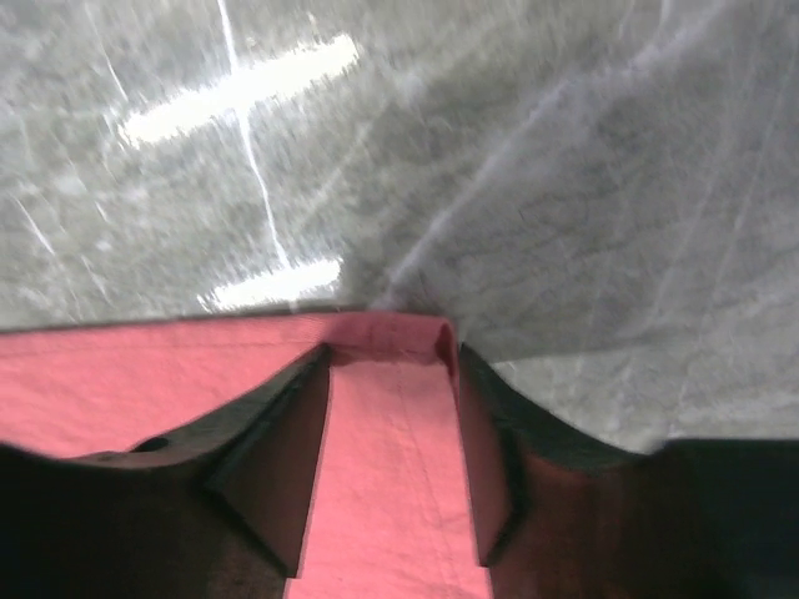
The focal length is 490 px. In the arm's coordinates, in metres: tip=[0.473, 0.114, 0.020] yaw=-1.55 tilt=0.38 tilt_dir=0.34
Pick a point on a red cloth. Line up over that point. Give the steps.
Red cloth: at (90, 389)
Where the gripper would land: (393, 352)
Offset right in the picture ≈ -0.114 m
Offset up in the picture ≈ -0.027 m
Picture right, in the arm's axes = (cos(yaw), sin(yaw)) = (cos(-1.55), sin(-1.55)) = (0.021, -1.000)
Picture up, in the arm's axes = (-sin(yaw), cos(yaw)) = (1.000, 0.021)
Move = offset right × picture right + offset up × picture up = -0.114 × (0.021, -1.000) + (-0.027) × (1.000, 0.021) = (-0.029, 0.113) m
Target = tip + move = (0.473, 0.114) + (-0.029, 0.113) = (0.444, 0.227) m
Distance to move = √((-0.029)² + 0.113²) = 0.117 m
Lined up before the move (within 0.02 m)? 0.117 ≥ 0.02, so no
